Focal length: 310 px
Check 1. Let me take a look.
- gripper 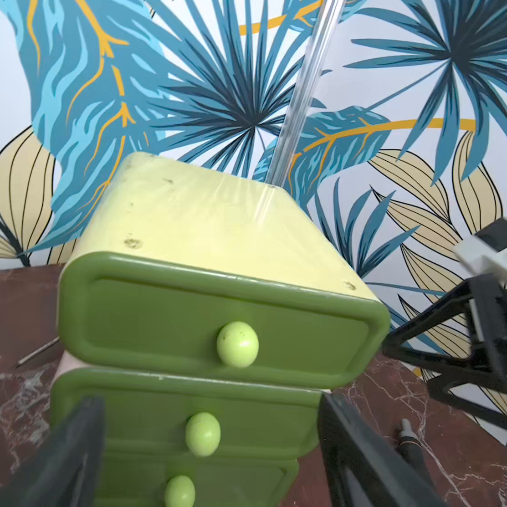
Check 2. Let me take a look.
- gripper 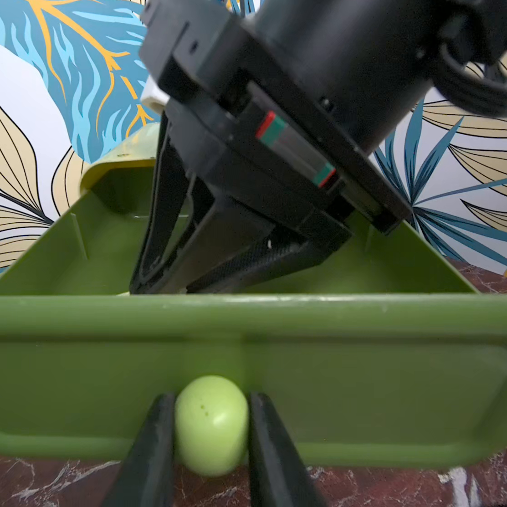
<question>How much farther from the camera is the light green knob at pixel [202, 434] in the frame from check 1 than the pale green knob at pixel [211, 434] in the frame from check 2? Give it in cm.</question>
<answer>11.6</answer>
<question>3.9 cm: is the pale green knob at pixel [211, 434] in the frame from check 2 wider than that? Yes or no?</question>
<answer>no</answer>
